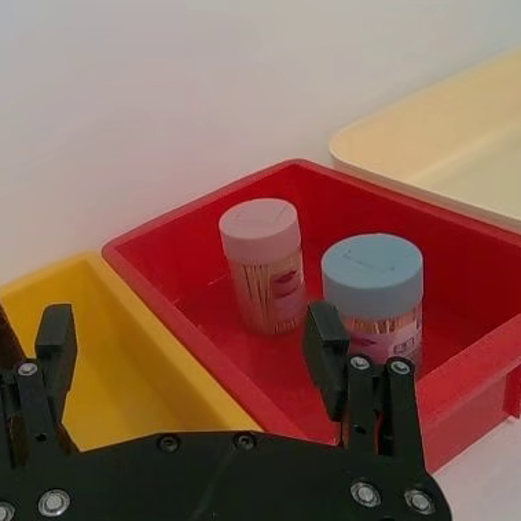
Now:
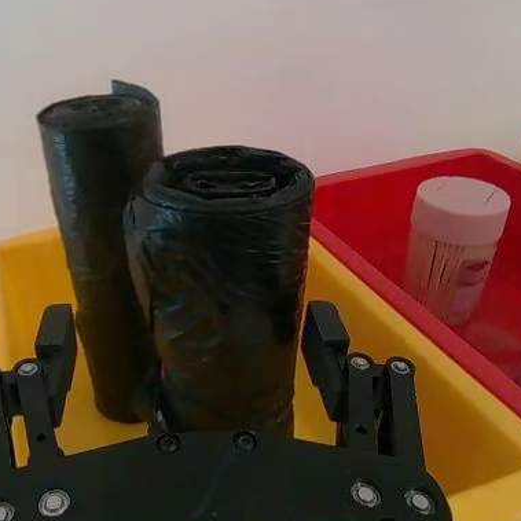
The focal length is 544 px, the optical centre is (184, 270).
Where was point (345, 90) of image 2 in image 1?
[157, 134]
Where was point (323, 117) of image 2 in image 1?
[144, 163]
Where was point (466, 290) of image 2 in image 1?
[285, 300]
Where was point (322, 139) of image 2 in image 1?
[149, 183]
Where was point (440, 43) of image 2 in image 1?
[236, 72]
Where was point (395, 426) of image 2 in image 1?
on the gripper
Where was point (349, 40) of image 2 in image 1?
[146, 91]
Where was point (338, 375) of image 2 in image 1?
on the gripper
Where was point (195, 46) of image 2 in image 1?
out of view
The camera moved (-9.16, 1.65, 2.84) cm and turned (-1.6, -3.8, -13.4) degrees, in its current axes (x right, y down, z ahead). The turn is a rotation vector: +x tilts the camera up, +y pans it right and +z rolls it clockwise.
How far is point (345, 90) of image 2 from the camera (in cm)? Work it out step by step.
Match in image 1: (157, 134)
Lens distortion: small
Corrected for the turn = (157, 134) rotated by (1.6, 3.8, 13.4) degrees = (227, 119)
Parallax in x = 227 - 345 = -118 px
Pixels from centre = 227 - 184 = 43 px
Depth = (focal length × move right - pixels from centre × move ahead) / parallax = (544 × (-9.16) - 43 × 2.84) / (-118) = (-4983.04 - 122.12) / (-118) = -5105.16 / (-118) = 43.3 cm
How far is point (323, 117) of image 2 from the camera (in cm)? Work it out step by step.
Match in image 1: (144, 163)
Lens distortion: small
Corrected for the turn = (144, 163) rotated by (1.6, 3.8, 13.4) degrees = (207, 145)
Parallax in x = 207 - 323 = -116 px
Pixels from centre = 207 - 184 = 23 px
Depth = (focal length × move right - pixels from centre × move ahead) / parallax = (544 × (-9.16) - 23 × 2.84) / (-116) = (-4983.04 - 65.32) / (-116) = -5048.36 / (-116) = 43.5 cm
